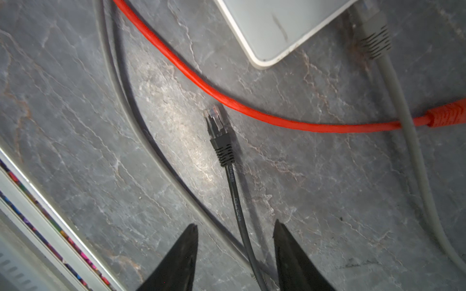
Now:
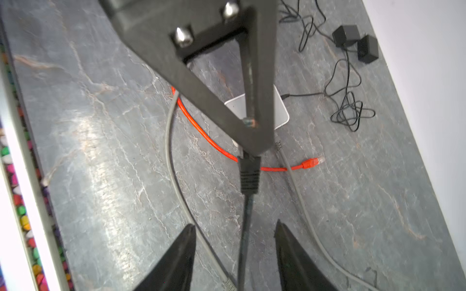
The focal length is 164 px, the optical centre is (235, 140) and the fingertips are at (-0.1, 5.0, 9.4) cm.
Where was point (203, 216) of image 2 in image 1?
[211, 195]
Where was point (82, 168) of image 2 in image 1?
[41, 141]
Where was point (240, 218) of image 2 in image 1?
[272, 200]
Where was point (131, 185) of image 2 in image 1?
[102, 158]
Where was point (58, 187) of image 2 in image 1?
[33, 165]
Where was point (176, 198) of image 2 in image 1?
[162, 173]
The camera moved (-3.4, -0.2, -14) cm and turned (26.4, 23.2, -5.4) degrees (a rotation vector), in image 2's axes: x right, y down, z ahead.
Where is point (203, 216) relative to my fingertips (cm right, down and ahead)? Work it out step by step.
Same point in image 1: (211, 195)
Lens distortion: small
Without the rotation = (211, 195) rotated by (-26.4, -23.2, 5.4) degrees = (92, 323)
Disparity in x = 92 - 203 = -111 px
Pixels from centre = 92 - 235 = -143 px
Depth = (focal length * move right - pixels from centre * move ahead) / disparity = (164 * (-3.4) - (-143) * (-14)) / (-111) = (-557.6 - 2002) / (-111) = -2559.6 / (-111) = 23.1 cm
Right of the camera ~ -4.5 cm
Down from the camera ~ 10.1 cm
From the fingertips = (right, down, depth) - fingertips = (-4.5, 10.1, 23.1) - (-0.1, 5.0, 9.4) = (-4.4, 5.1, 13.7) cm
If I closed now, would that point be between the fingertips? no
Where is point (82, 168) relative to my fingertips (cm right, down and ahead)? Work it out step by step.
Same point in image 1: (41, 141)
Lens distortion: small
Without the rotation = (41, 141) rotated by (-26.4, -23.2, 5.4) degrees = (-387, 227)
Disparity in x = -387 - 82 = -469 px
Pixels from centre = -387 - 235 = -622 px
Depth = (focal length * move right - pixels from centre * move ahead) / disparity = (164 * (-3.4) - (-622) * (-14)) / (-469) = (-557.6 - 8708) / (-469) = -9265.6 / (-469) = 19.8 cm
Right of the camera ~ -18.6 cm
Down from the camera ~ 3.2 cm
From the fingertips = (right, down, depth) - fingertips = (-18.6, 3.2, 19.8) - (-0.1, 5.0, 9.4) = (-18.5, -1.8, 10.4) cm
If I closed now, would that point be between the fingertips? no
